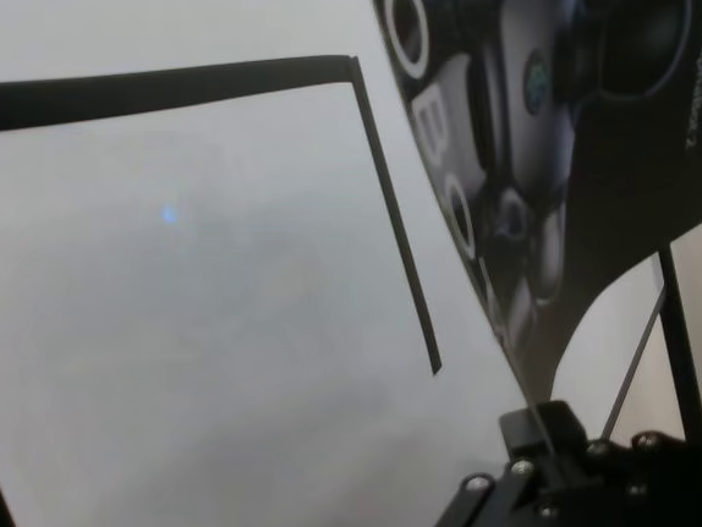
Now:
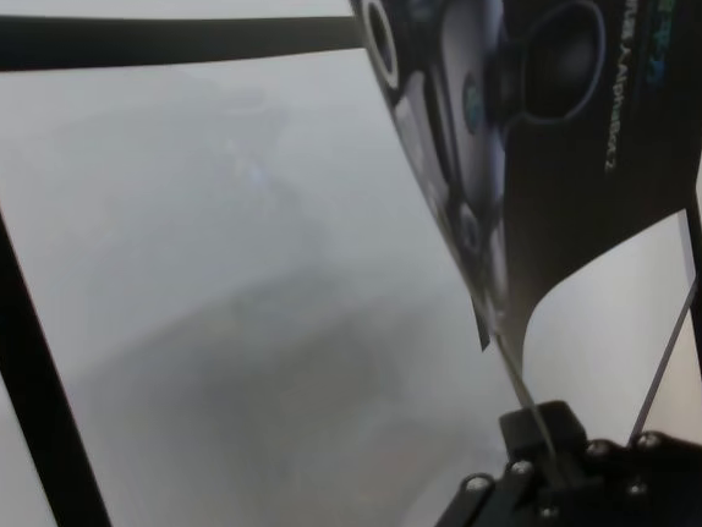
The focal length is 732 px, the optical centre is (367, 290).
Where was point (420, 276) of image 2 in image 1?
[363, 303]
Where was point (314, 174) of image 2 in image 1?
[247, 210]
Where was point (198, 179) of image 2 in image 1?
[122, 223]
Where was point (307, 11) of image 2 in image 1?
[235, 52]
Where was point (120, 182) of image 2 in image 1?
[38, 233]
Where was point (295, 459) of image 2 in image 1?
[231, 492]
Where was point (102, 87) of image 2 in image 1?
[17, 141]
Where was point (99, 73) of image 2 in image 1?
[14, 129]
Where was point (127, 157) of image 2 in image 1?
[46, 207]
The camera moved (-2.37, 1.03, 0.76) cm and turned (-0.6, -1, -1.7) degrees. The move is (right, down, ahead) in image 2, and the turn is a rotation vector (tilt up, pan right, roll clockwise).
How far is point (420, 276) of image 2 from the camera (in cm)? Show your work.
In image 1: (363, 303)
Lens distortion: small
With the camera's turn undone = (363, 303) rotated by (0.6, 1, 1.7) degrees = (376, 295)
Disparity in x = 376 - 420 = -44 px
Pixels from centre = 376 - 367 = 9 px
Depth = (focal length × move right - pixels from centre × move ahead) / disparity = (732 × (-2.37) - 9 × 0.76) / (-44) = (-1734.84 - 6.84) / (-44) = -1741.68 / (-44) = 39.6 cm
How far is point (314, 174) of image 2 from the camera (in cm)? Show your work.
In image 1: (247, 210)
Lens distortion: small
With the camera's turn undone = (247, 210) rotated by (0.6, 1, 1.7) degrees = (262, 199)
Disparity in x = 262 - 314 = -52 px
Pixels from centre = 262 - 367 = -105 px
Depth = (focal length × move right - pixels from centre × move ahead) / disparity = (732 × (-2.37) - (-105) × 0.76) / (-52) = (-1734.84 - (-79.8)) / (-52) = -1655.04 / (-52) = 31.8 cm
